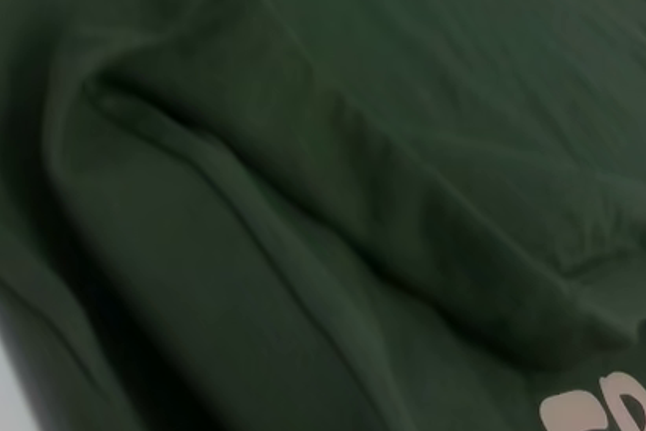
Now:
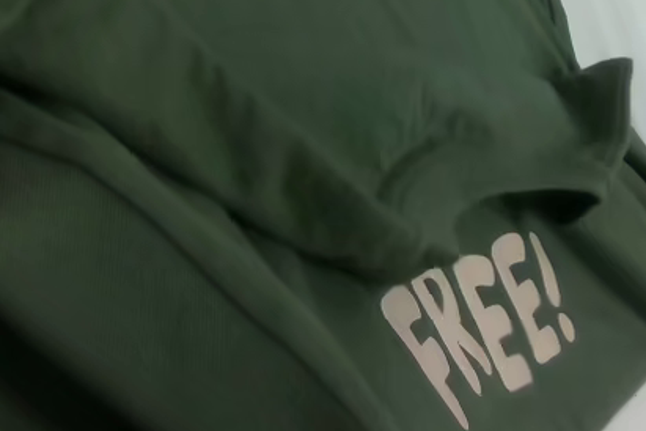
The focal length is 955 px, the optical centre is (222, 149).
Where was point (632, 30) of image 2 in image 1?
out of view
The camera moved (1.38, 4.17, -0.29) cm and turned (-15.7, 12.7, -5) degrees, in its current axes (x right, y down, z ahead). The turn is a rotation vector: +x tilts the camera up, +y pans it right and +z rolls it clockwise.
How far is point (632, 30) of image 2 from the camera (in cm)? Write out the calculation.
Match in image 1: out of view, so can't triangulate
Depth by eye ≈ 74.5 cm
